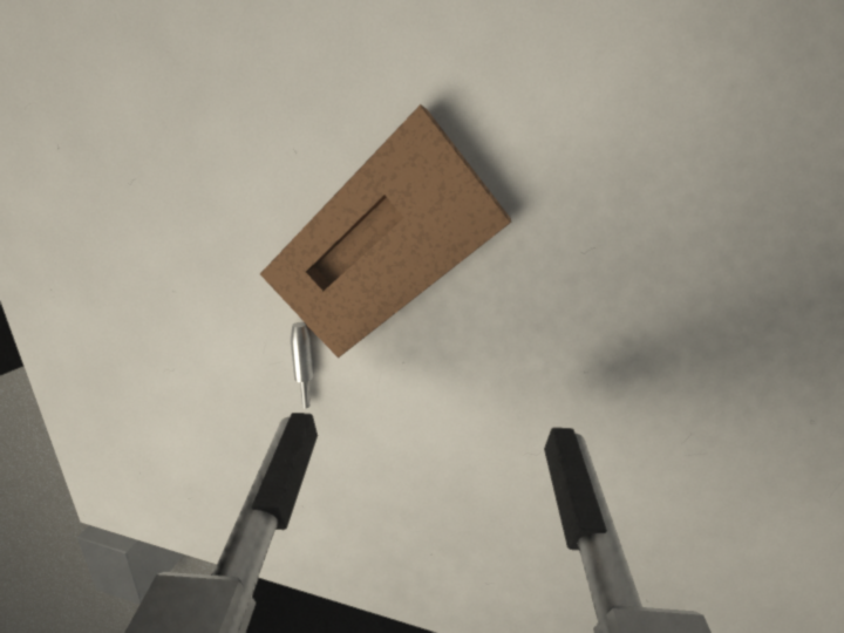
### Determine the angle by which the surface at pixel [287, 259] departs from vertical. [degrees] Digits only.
90

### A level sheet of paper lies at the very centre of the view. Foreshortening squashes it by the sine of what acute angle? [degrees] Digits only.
65

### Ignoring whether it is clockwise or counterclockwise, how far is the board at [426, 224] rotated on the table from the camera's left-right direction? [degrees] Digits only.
41

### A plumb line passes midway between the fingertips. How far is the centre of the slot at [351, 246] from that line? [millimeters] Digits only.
76

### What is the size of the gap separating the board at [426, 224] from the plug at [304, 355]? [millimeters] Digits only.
6

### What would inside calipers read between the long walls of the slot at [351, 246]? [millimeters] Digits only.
11

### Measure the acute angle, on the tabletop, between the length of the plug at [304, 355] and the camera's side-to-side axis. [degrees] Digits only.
87

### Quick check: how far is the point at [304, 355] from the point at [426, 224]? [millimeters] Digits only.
87

